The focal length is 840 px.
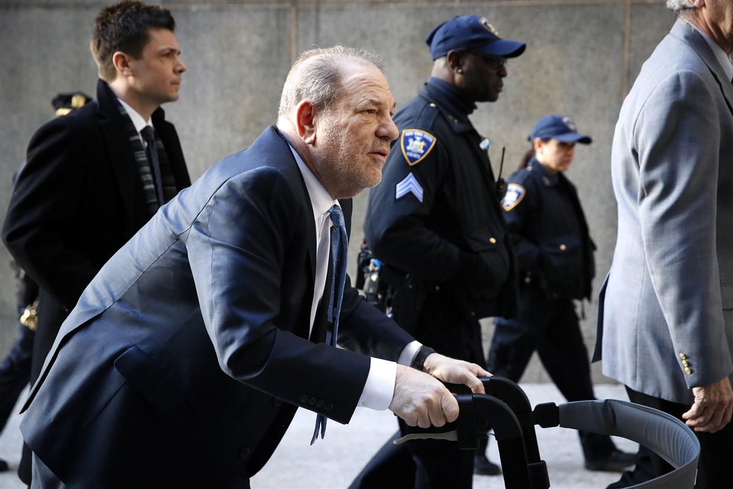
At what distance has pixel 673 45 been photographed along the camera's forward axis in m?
2.40

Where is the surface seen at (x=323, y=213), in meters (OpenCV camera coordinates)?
(-0.10, -0.07, 1.94)

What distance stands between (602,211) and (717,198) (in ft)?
13.2

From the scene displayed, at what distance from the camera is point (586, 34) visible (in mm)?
6086

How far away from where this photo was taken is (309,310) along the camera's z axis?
190 cm

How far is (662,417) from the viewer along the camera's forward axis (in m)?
1.89

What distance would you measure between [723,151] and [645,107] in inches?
9.5

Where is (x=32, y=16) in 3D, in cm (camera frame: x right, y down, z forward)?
(-241, -164, 609)

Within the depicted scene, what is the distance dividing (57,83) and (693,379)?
523 cm

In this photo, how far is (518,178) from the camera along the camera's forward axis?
5.00m

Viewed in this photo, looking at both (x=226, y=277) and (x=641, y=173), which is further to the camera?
(x=641, y=173)

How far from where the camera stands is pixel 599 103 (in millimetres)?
6148

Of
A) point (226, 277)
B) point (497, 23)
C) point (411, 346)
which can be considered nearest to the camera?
point (226, 277)

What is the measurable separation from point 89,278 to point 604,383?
4495 mm

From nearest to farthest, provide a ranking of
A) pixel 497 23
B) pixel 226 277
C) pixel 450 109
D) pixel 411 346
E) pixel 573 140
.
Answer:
pixel 226 277 → pixel 411 346 → pixel 450 109 → pixel 573 140 → pixel 497 23

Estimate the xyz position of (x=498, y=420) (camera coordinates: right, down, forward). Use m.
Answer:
(0.26, 0.34, 1.65)

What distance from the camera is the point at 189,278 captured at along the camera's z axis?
181cm

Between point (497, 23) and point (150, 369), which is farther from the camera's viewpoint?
point (497, 23)

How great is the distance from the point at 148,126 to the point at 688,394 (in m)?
2.19

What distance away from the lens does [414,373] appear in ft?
5.64

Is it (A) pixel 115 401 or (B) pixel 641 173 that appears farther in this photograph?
(B) pixel 641 173

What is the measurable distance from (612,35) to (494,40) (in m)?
2.87

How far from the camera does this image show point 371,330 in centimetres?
221
